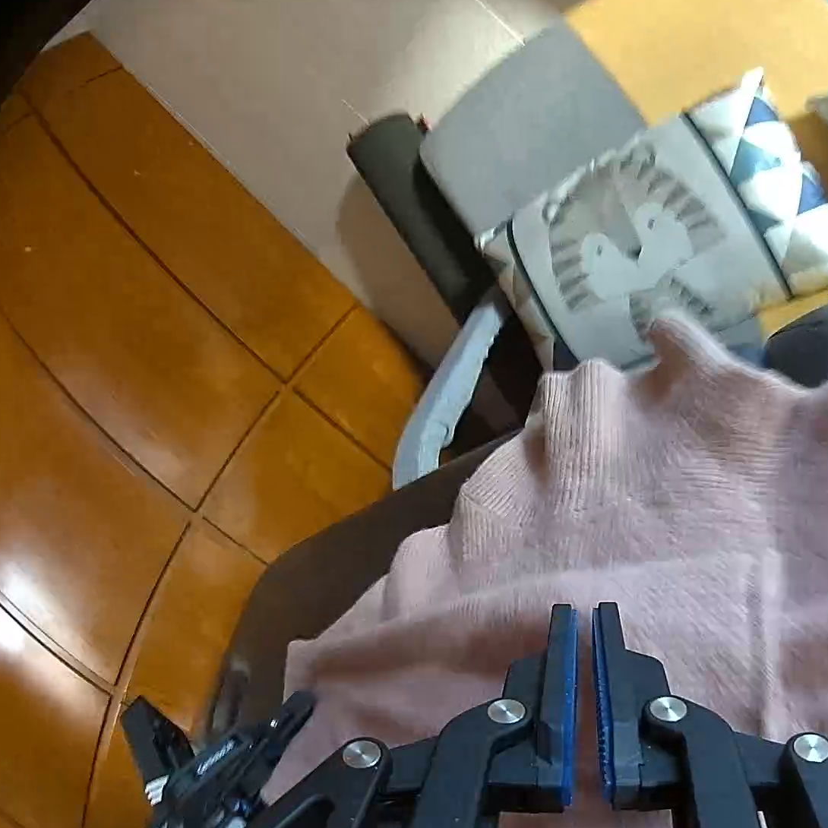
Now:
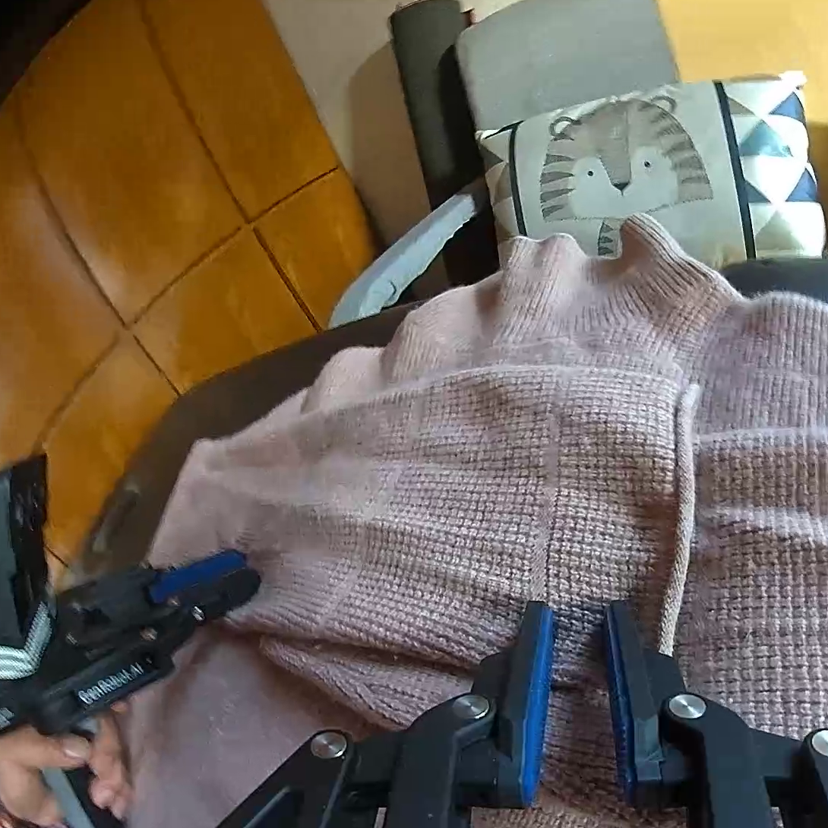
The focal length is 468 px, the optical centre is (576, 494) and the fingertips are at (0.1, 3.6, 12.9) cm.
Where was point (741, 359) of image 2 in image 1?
[821, 483]
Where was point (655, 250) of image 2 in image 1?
[693, 363]
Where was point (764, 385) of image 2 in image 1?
out of view
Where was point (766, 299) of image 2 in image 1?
out of view
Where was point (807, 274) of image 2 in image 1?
out of view
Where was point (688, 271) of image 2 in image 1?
[735, 383]
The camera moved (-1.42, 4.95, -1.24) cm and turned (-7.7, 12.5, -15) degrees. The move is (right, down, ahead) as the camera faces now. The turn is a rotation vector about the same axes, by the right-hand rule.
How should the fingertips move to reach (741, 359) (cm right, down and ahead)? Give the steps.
Same point in image 1: (821, 483)
Lens distortion: too large to triangulate
Estimated depth ≈ 17.5 cm
Right of the camera ≈ 6.7 cm
Down from the camera ≈ -5.4 cm
From the fingertips = (right, down, depth) - fingertips = (6.7, -5.4, 17.5) - (0.1, 3.6, 12.9) = (6.6, -9.0, 4.6) cm
Between the fingers? no
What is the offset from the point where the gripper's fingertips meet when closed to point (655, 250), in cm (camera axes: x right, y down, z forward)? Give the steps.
Same point in image 1: (693, 363)
Lens distortion: too large to triangulate
Estimated depth ≈ 22.2 cm
Right of the camera ≈ 4.2 cm
Down from the camera ≈ -13.0 cm
From the fingertips = (right, down, depth) - fingertips = (4.2, -13.0, 22.2) - (0.1, 3.6, 12.9) = (4.1, -16.6, 9.3) cm
Between the fingers? no
